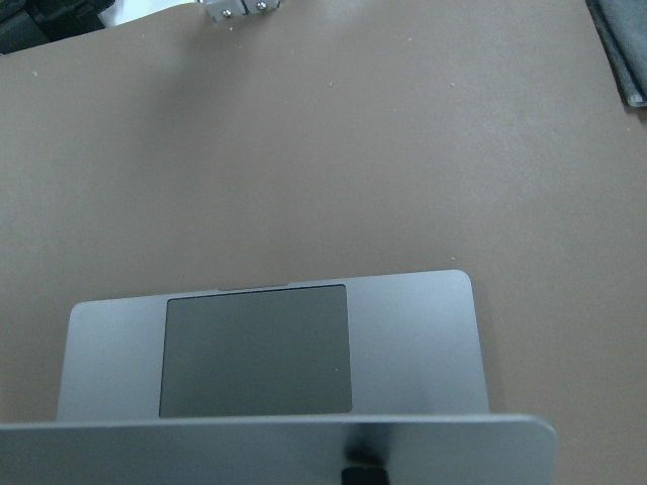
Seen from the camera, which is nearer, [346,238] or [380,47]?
[346,238]

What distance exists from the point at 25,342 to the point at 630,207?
46.3cm

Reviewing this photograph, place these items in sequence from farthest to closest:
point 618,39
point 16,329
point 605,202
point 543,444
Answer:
1. point 16,329
2. point 618,39
3. point 605,202
4. point 543,444

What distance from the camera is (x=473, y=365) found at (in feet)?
0.967

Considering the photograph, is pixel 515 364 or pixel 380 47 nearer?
pixel 515 364

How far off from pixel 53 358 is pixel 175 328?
0.110 metres

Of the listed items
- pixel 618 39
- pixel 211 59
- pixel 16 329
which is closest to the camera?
pixel 618 39

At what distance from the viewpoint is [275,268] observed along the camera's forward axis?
35.1cm

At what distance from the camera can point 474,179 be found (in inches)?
13.42

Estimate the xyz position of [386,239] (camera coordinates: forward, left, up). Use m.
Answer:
(0.340, -0.045, 0.001)

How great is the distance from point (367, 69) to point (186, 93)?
16.4 centimetres

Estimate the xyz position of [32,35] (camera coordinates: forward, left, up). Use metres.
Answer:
(0.507, 0.318, 0.224)

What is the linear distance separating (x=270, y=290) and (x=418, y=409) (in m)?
0.129

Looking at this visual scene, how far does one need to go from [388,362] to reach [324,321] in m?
0.051

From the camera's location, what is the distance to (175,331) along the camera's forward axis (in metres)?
0.344

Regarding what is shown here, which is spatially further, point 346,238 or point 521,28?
point 521,28

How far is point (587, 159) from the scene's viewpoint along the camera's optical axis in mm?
328

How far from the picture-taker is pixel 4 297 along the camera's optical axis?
0.396 m

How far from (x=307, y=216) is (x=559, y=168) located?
0.604ft

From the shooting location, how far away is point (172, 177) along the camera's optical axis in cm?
39.7

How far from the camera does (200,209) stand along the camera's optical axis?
0.381m

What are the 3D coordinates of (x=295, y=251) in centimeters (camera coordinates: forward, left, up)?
(35.2, 2.2, -0.8)

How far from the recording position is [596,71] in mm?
347
